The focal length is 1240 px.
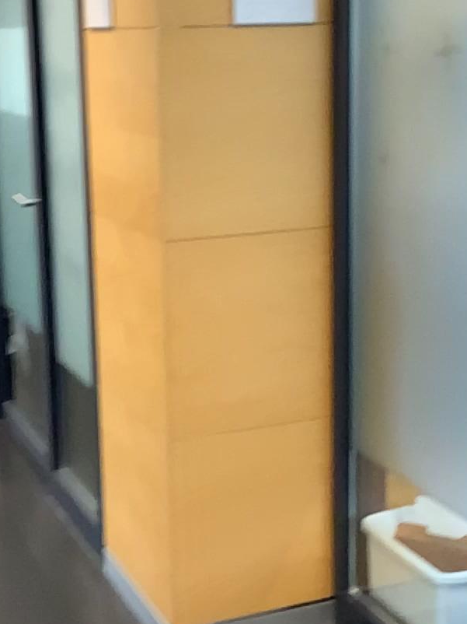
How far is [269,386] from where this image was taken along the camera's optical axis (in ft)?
10.2

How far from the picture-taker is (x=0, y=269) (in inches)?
185

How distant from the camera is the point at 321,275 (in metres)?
3.13

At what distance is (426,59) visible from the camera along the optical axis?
2.84 m

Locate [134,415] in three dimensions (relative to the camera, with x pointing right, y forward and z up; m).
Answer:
(-0.25, 3.09, -0.26)

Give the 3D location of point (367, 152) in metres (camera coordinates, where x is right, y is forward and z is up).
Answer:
(0.34, 3.14, 0.40)

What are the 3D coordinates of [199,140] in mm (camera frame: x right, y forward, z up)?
(-82, 2915, 404)

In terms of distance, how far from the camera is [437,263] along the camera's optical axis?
267cm

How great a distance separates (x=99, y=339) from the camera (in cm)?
311

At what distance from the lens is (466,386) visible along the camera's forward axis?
8.57 feet

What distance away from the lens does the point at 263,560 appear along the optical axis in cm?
323

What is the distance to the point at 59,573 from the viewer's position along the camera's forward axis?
12.2ft
